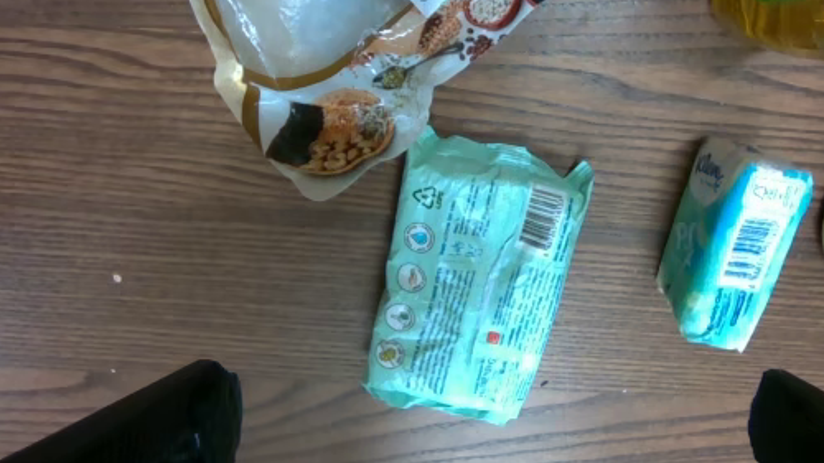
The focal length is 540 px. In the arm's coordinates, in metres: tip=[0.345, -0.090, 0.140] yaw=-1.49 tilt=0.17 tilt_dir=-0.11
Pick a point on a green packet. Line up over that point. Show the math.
Green packet: pixel (491, 211)
Spot straight below the gripper: (479, 198)
Offset right in the image ~ 0.005 m
Offset up in the image ~ -0.005 m
Image right, in the arm's axes = (cos(yaw), sin(yaw)) = (cos(-1.49), sin(-1.49)) = (0.081, -0.997)
Image up, in the arm's axes = (-sin(yaw), cos(yaw)) = (0.997, 0.081)
Move = offset right * image right + offset up * image up = 0.005 * (0.081, -0.997) + (-0.005) * (0.997, 0.081) = (-0.005, -0.005) m
Target = tip + move = (0.345, -0.090) + (-0.005, -0.005) = (0.340, -0.095) m
Distance to move = sqrt((-0.005)**2 + (-0.005)**2) = 0.007 m
Lined up to begin with (within 0.02 m)? 0.007 < 0.02, so yes
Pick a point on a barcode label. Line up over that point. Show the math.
Barcode label: pixel (546, 208)
Spot straight below the gripper: (479, 198)
Offset right in the image ~ 0.027 m
Offset up in the image ~ -0.004 m
Image right, in the arm's axes = (cos(yaw), sin(yaw)) = (cos(-1.49), sin(-1.49)) = (0.081, -0.997)
Image up, in the arm's axes = (-sin(yaw), cos(yaw)) = (0.997, 0.081)
Move = offset right * image right + offset up * image up = 0.027 * (0.081, -0.997) + (-0.004) * (0.997, 0.081) = (-0.002, -0.027) m
Target = tip + move = (0.345, -0.090) + (-0.002, -0.027) = (0.343, -0.117) m
Distance to move = sqrt((-0.002)**2 + (-0.027)**2) = 0.027 m
Lined up to begin with (within 0.02 m)? 0.027 >= 0.02, so no
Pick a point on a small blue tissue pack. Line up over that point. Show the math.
Small blue tissue pack: pixel (747, 193)
Spot straight below the gripper: (479, 198)
Offset right in the image ~ 0.093 m
Offset up in the image ~ 0.011 m
Image right, in the arm's axes = (cos(yaw), sin(yaw)) = (cos(-1.49), sin(-1.49)) = (0.081, -0.997)
Image up, in the arm's axes = (-sin(yaw), cos(yaw)) = (0.997, 0.081)
Move = offset right * image right + offset up * image up = 0.093 * (0.081, -0.997) + 0.011 * (0.997, 0.081) = (0.018, -0.092) m
Target = tip + move = (0.345, -0.090) + (0.018, -0.092) = (0.363, -0.182) m
Distance to move = sqrt(0.018**2 + (-0.092)**2) = 0.094 m
Lined up to begin with (within 0.02 m)? 0.094 >= 0.02, so no
